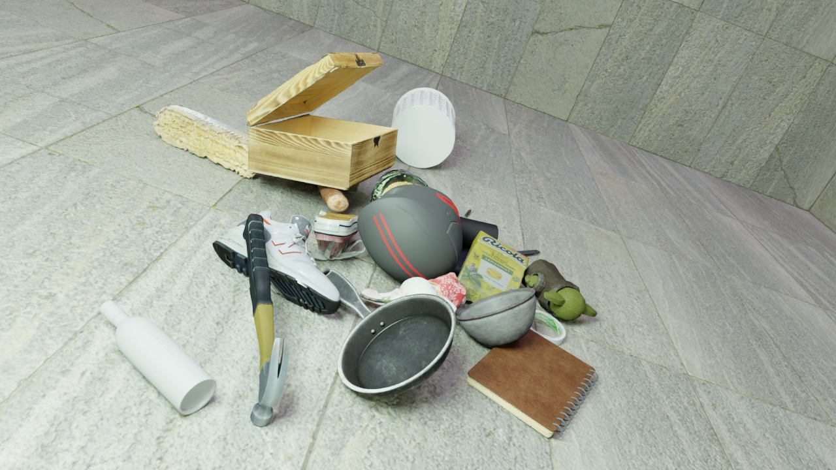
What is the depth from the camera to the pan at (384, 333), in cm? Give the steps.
Opposite edges: (326, 272), (444, 360)
Actual size parallel to the image plane: about 22.9 cm
Size in pixels = sqrt((444 - 326)^2 + (360 - 272)^2) = 147 px
Focal length: about 600 px
Depth = focal length * actual size / size in pixels = 600 * 22.9 / 147 = 93.5 cm
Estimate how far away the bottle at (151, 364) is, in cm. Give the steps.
Opposite edges: (104, 302), (206, 404)
Actual size parallel to the image plane: about 18.2 cm
Size in pixels = sqrt((206 - 104)^2 + (404 - 302)^2) = 144 px
Depth = focal length * actual size / size in pixels = 600 * 18.2 / 144 = 75.8 cm
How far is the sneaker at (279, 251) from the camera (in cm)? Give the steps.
Opposite edges: (219, 237), (339, 307)
Actual size parallel to the image plane: about 22.9 cm
Size in pixels = sqrt((339 - 219)^2 + (307 - 237)^2) = 139 px
Depth = focal length * actual size / size in pixels = 600 * 22.9 / 139 = 98.8 cm
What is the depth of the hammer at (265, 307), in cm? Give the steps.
Opposite edges: (261, 215), (269, 424)
Actual size parallel to the image plane: about 28.8 cm
Size in pixels = sqrt((269 - 261)^2 + (424 - 215)^2) = 209 px
Depth = focal length * actual size / size in pixels = 600 * 28.8 / 209 = 82.7 cm
